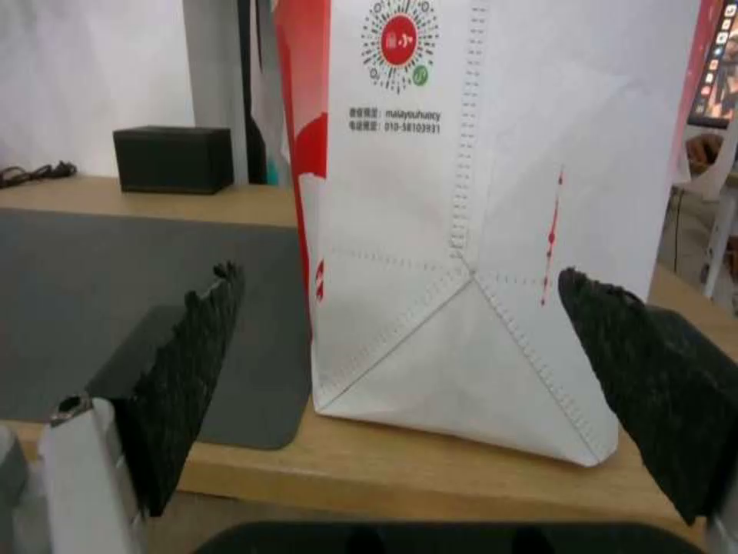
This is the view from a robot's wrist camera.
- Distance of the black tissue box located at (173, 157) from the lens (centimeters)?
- I'd say 76.3 cm.
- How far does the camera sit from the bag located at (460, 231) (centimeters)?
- About 22.0 cm from the camera.
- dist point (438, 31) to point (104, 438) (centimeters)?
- That's roughly 20.3 cm.
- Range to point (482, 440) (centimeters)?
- The camera is 24.9 cm from point (482, 440).
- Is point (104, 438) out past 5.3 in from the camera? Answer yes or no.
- no
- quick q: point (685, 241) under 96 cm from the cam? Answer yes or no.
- no
